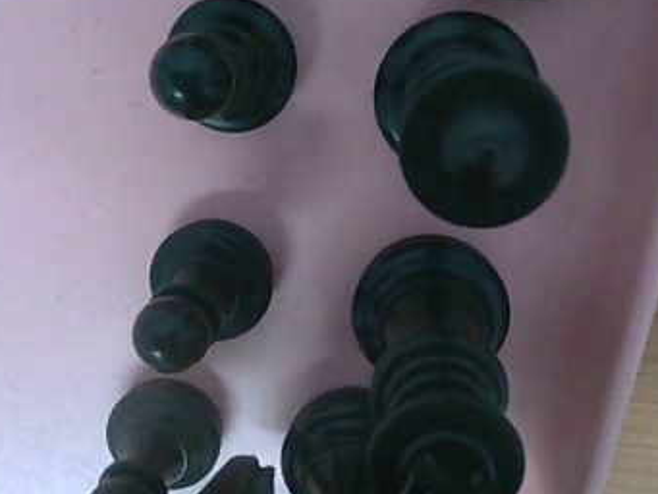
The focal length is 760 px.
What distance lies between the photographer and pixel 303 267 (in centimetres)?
9.8

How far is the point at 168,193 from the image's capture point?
97 millimetres

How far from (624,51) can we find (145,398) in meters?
0.075

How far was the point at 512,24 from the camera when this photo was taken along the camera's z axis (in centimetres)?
8.6

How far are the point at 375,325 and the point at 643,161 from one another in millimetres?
38

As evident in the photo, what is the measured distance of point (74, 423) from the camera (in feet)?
0.357

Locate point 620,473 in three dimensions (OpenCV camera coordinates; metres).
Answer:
(0.041, 0.032, 0.107)

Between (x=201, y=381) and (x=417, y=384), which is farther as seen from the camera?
(x=201, y=381)

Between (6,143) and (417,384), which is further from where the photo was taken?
(6,143)

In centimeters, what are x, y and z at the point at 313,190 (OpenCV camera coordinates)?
(-0.2, -0.7, 9.5)

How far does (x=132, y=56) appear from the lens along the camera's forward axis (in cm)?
9.1

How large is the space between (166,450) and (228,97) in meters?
0.048

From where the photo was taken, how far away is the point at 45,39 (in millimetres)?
92

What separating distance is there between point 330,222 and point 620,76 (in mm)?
39

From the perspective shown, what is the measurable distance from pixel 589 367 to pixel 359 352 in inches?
1.21

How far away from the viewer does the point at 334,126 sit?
0.092m

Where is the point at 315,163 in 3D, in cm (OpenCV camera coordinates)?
(-0.2, -1.0, 9.3)

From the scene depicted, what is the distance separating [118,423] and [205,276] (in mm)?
28

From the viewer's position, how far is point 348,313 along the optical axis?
9.9 cm

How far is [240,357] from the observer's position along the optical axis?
0.103 metres

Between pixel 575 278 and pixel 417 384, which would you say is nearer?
pixel 417 384
